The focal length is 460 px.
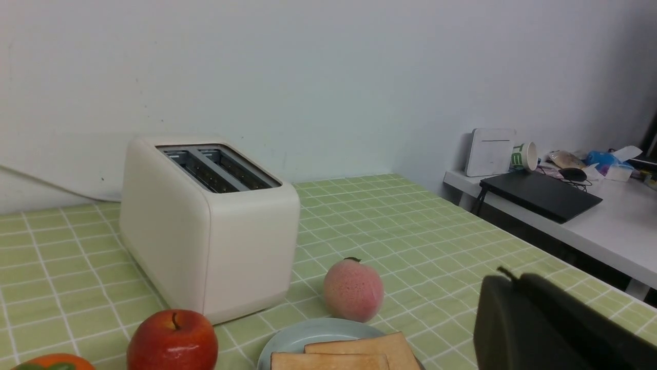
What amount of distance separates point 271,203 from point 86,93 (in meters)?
0.383

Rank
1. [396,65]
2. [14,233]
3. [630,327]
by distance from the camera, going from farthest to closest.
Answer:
1. [396,65]
2. [630,327]
3. [14,233]

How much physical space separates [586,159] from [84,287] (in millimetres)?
2035

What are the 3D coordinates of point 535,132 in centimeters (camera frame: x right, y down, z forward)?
(73.1, -21.0, 167.0)

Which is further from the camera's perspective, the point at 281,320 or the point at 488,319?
the point at 281,320

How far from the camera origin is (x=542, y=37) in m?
1.416

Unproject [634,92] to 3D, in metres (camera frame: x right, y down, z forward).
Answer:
(1.391, -0.453, 2.135)

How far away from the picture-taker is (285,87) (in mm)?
894

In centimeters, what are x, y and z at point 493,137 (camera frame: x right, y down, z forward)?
(51.3, -16.7, 146.9)

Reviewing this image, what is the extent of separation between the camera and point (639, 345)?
0.083 metres

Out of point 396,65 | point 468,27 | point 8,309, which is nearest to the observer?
point 8,309

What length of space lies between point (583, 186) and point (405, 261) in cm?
111.3

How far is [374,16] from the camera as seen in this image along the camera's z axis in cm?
95.8

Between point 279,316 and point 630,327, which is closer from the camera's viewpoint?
point 279,316

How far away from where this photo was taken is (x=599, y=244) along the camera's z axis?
3.523 feet

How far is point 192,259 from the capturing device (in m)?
0.463

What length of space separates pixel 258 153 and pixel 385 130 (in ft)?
1.191

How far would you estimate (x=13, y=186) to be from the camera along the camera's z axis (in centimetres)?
67.0

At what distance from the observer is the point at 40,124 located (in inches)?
25.96

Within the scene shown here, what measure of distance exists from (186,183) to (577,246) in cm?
98.5

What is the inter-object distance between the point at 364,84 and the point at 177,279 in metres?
0.672

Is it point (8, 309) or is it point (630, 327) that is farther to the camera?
point (630, 327)

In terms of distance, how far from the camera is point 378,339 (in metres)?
0.517
